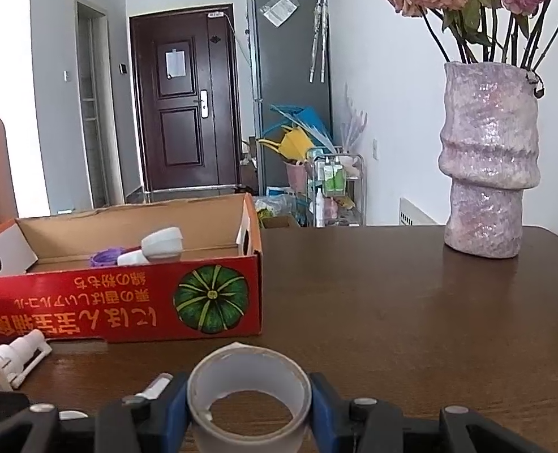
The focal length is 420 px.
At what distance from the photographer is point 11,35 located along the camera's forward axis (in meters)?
2.21

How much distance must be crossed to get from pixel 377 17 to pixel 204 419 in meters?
1.82

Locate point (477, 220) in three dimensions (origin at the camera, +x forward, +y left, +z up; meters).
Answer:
(0.483, -0.246, 0.014)

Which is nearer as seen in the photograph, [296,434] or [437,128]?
[296,434]

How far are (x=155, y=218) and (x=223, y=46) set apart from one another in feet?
14.24

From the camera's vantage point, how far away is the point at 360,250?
0.52m

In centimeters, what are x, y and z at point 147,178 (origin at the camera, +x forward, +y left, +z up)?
(473.8, 151.7, 57.8)

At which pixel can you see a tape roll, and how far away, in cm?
(248,417), 23.7 cm

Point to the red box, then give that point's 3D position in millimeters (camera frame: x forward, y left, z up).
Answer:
(113, 303), at (307, 129, -59)

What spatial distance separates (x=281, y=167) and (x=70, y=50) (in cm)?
195.7

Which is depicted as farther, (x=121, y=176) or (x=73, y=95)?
(x=121, y=176)

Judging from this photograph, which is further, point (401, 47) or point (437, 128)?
point (401, 47)

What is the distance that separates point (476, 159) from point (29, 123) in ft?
9.09

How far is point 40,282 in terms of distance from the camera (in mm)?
294

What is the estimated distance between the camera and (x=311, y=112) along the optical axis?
254.5cm

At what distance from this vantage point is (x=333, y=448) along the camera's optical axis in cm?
8.8

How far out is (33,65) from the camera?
2321 mm

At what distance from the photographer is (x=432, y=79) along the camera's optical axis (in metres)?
1.14

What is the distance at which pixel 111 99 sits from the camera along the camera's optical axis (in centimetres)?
377.3
